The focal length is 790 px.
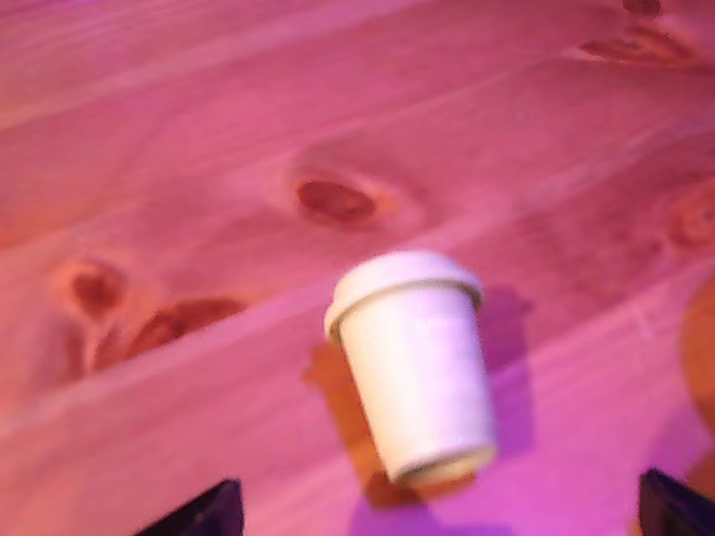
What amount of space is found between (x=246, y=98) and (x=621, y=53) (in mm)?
125

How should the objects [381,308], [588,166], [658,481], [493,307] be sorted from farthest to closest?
[588,166] → [493,307] → [381,308] → [658,481]

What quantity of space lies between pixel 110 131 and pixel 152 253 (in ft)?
0.154

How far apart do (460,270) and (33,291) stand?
10.4cm

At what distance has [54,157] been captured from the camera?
0.732 ft

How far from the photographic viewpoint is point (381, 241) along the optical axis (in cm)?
20.9

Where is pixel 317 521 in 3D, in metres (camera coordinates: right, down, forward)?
(-0.008, 0.052, 0.161)

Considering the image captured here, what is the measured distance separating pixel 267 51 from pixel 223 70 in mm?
16

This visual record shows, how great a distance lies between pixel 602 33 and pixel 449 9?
0.052m

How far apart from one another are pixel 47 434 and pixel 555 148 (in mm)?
157

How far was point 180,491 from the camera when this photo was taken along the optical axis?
165 mm

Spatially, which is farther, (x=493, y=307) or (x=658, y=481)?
(x=493, y=307)

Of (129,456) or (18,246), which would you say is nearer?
(129,456)

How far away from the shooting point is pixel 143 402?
17.7cm

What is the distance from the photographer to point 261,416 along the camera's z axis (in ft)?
0.577

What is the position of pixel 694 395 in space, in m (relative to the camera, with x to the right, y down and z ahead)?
(0.080, 0.030, 0.183)

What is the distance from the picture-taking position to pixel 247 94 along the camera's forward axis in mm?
243

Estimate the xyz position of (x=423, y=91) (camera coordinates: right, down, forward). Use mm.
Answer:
(21, -55, 248)

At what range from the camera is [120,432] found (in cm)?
17.3

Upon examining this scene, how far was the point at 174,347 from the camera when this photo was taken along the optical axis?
7.36 inches

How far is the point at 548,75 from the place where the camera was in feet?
0.837

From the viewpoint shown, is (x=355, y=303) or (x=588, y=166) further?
(x=588, y=166)

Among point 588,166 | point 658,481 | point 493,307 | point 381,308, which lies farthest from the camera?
point 588,166
